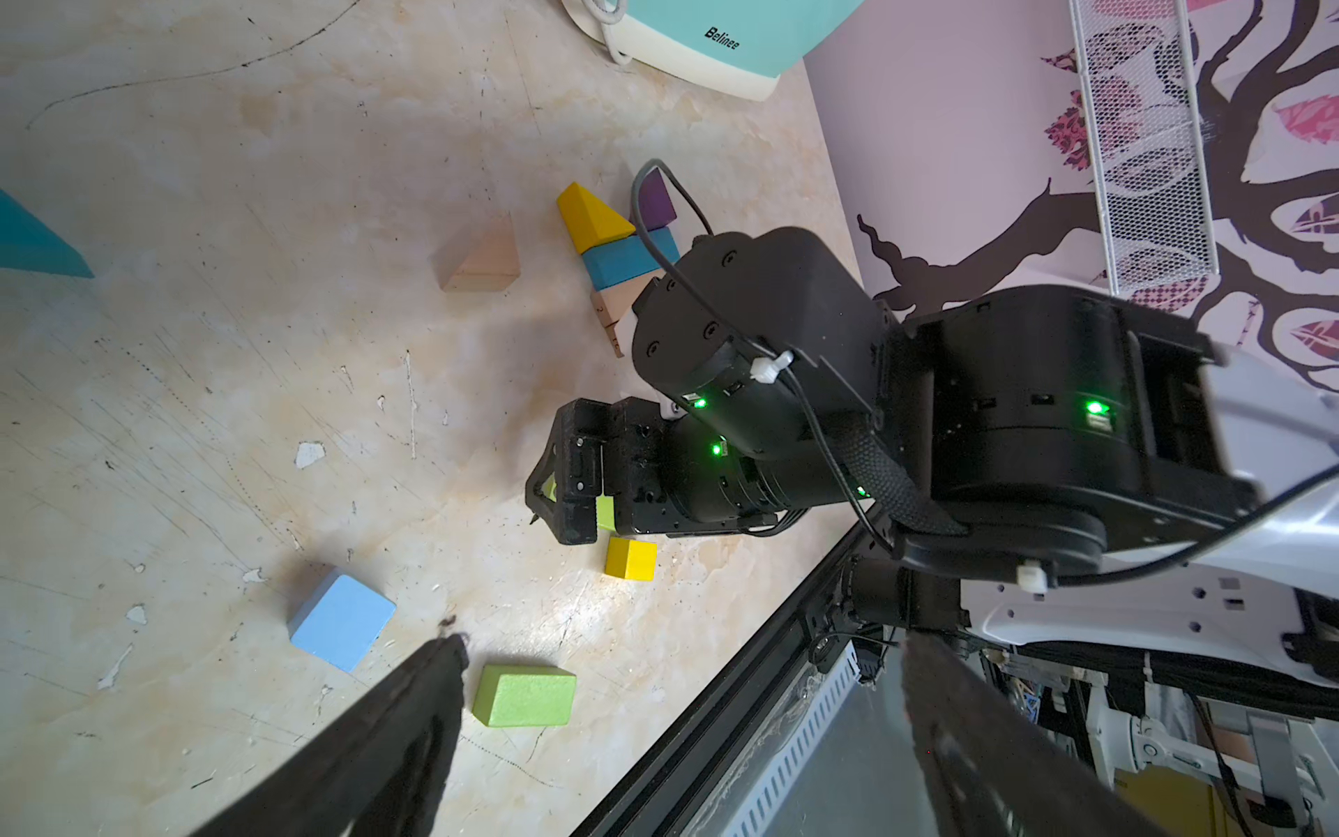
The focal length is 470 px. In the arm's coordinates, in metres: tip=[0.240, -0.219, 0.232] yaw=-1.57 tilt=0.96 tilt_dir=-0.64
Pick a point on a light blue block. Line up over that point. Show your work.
Light blue block: at (337, 626)
Going straight down, the gripper lands at: (412, 579)
Offset right in the picture: about -0.035 m
Offset up in the picture: about -0.014 m
Picture right, in the arm's axes = (cos(yaw), sin(yaw)) = (cos(-1.57), sin(-1.57)) = (0.001, -1.000)
Picture up, in the arm's axes = (-sin(yaw), cos(yaw)) = (1.000, 0.001)
Move = offset right * picture right + offset up * picture up = -0.035 * (0.001, -1.000) + (-0.014) * (1.000, 0.001) = (-0.014, 0.035) m
Target = tip + move = (0.240, -0.219) + (-0.014, 0.035) = (0.226, -0.184) m
Distance to move = sqrt((-0.014)^2 + 0.035^2) = 0.038 m
Lined up before the move (within 0.02 m)? 0.038 >= 0.02, so no
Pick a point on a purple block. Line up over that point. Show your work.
Purple block: at (657, 210)
Going straight down, the gripper lands at: (412, 579)
Offset right in the picture: about 0.145 m
Offset up in the picture: about 0.265 m
Picture right, in the arm's axes = (cos(yaw), sin(yaw)) = (cos(-1.57), sin(-1.57)) = (0.001, -1.000)
Picture up, in the arm's axes = (-sin(yaw), cos(yaw)) = (1.000, 0.001)
Move = offset right * picture right + offset up * picture up = 0.145 * (0.001, -1.000) + 0.265 * (1.000, 0.001) = (0.265, -0.145) m
Target = tip + move = (0.240, -0.219) + (0.265, -0.145) = (0.505, -0.364) m
Distance to move = sqrt(0.265^2 + (-0.145)^2) = 0.302 m
Lined up before the move (within 0.02 m)? 0.302 >= 0.02, so no
